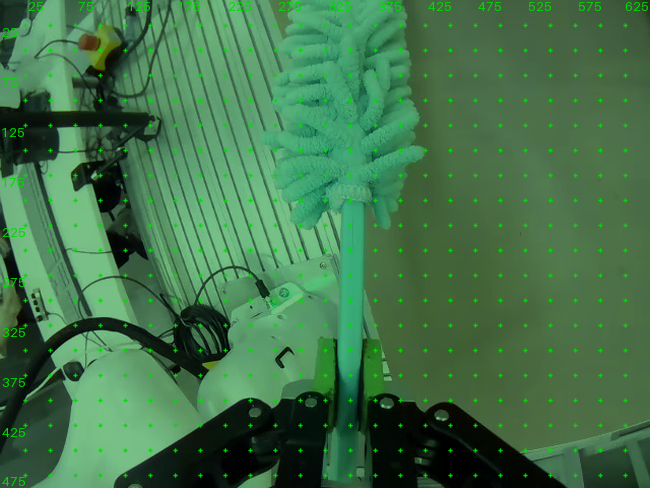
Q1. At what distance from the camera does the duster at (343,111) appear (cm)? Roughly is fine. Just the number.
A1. 13

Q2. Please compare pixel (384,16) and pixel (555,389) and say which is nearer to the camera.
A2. pixel (384,16)

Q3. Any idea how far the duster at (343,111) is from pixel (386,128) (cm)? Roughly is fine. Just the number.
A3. 2

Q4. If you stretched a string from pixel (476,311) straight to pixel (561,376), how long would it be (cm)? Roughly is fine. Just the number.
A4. 13

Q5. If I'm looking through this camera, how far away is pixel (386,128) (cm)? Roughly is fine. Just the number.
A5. 14

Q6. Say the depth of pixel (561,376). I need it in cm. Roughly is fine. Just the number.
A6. 33

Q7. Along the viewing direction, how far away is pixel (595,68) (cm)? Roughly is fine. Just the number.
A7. 24

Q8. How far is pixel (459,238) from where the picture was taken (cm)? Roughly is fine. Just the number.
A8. 35

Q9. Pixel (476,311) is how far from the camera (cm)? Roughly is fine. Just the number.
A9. 36

